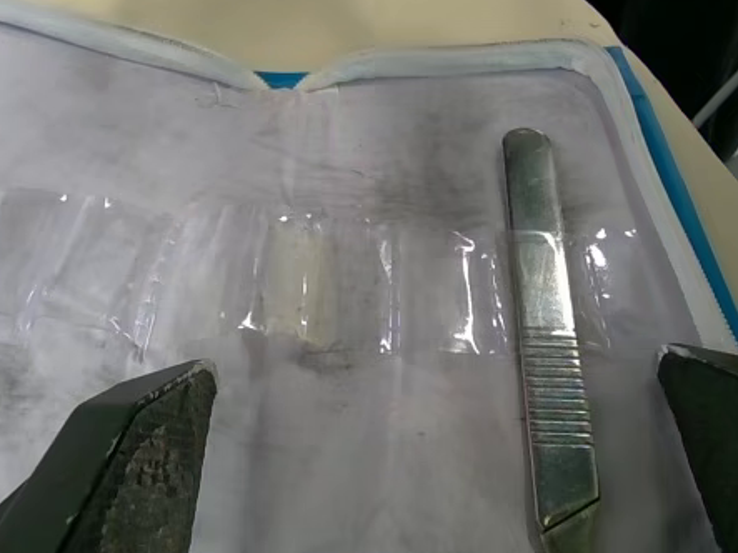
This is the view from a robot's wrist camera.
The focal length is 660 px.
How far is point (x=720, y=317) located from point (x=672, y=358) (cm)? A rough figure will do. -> 2 cm
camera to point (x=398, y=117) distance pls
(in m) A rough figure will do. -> 0.17 m
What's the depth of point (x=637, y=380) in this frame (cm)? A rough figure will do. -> 11 cm
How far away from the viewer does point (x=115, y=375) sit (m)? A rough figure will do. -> 0.12 m
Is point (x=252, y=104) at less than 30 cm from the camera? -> yep
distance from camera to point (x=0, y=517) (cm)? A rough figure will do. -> 6 cm
